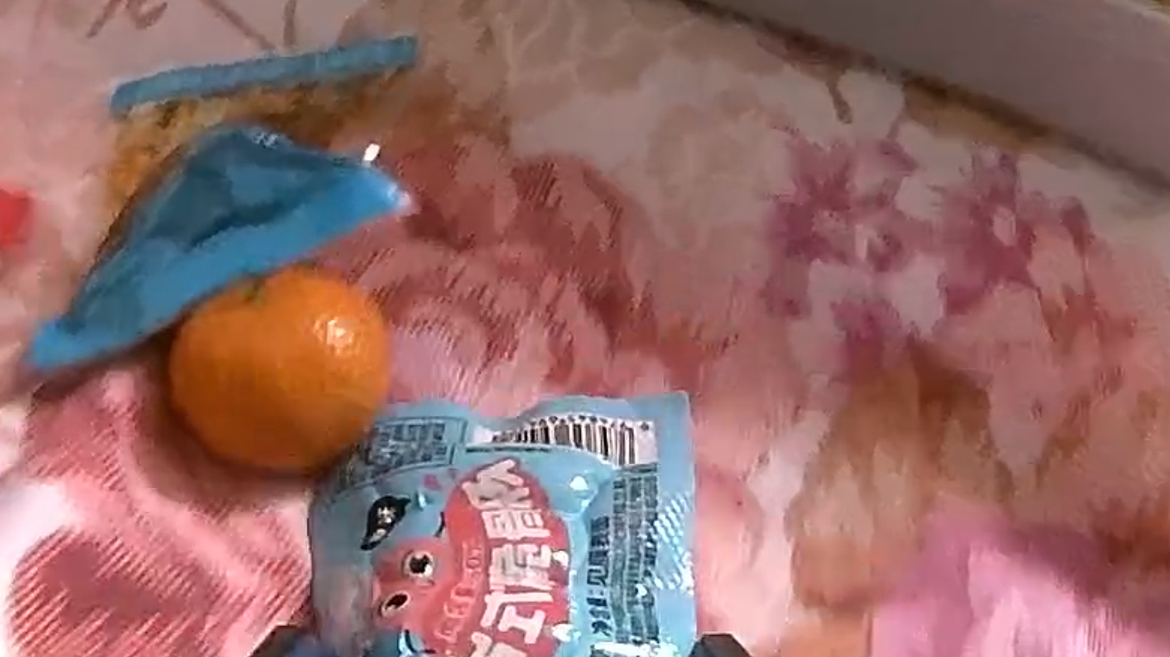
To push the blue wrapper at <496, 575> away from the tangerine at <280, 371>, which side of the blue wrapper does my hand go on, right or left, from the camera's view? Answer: left
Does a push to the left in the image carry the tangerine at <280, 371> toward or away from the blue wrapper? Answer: away from
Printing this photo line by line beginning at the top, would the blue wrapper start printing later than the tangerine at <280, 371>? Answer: yes
